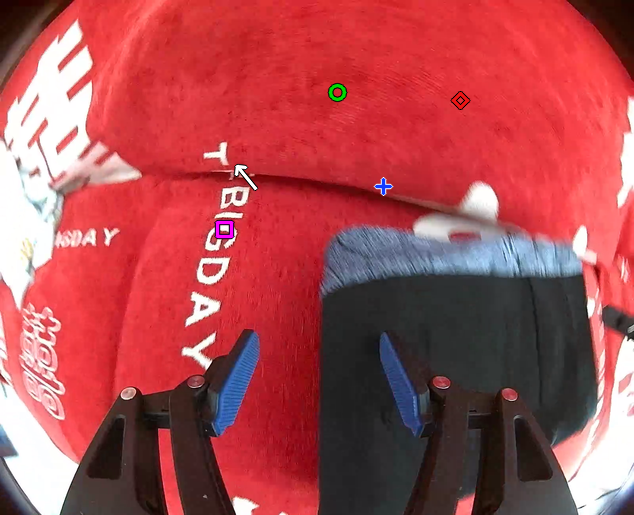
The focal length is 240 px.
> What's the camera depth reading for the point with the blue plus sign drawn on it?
I'd estimate 8.9 in.
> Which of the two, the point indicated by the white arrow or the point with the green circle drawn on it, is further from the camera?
I'd go with the point indicated by the white arrow.
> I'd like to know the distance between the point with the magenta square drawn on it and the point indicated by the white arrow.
That's roughly 2.8 in.
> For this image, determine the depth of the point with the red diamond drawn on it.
5.6 in from the camera.
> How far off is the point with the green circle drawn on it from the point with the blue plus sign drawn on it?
4.0 in
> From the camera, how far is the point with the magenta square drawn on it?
The depth is 10.0 in.
